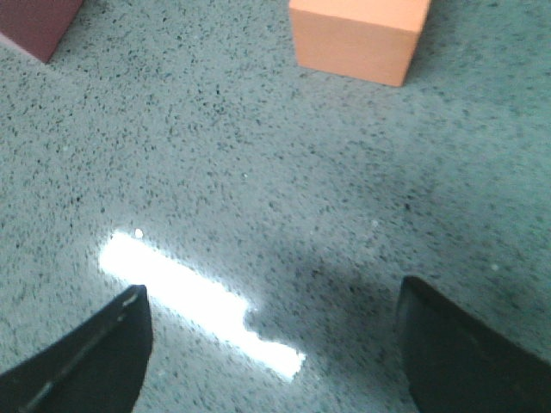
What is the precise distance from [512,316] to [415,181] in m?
0.09

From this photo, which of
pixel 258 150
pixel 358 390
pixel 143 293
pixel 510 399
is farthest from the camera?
pixel 258 150

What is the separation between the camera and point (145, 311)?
11.0cm

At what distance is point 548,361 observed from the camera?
0.22m

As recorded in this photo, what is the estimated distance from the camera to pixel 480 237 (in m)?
0.23

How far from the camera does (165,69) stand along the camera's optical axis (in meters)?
0.27

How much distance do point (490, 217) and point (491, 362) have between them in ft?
0.58

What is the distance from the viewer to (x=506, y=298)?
223 millimetres

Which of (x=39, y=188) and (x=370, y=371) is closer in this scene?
(x=370, y=371)

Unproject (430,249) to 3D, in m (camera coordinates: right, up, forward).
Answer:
(0.086, -0.029, 0.232)

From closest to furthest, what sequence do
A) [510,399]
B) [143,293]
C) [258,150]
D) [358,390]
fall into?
[510,399] < [143,293] < [358,390] < [258,150]

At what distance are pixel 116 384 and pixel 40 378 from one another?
0.078ft

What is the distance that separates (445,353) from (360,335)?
14.7 cm

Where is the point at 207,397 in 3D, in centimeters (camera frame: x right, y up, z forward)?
(-3.6, -11.0, 23.4)

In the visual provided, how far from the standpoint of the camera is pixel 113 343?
0.09 metres

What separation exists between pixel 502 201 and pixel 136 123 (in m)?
0.22

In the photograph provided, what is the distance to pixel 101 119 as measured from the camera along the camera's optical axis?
26.8cm

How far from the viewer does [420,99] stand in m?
0.25

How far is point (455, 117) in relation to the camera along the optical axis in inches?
9.52

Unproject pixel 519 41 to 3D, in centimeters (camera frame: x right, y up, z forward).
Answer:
(14.1, 8.8, 24.4)

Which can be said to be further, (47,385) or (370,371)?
(370,371)

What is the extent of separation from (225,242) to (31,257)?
12.0 cm

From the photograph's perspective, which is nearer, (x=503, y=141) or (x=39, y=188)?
(x=503, y=141)
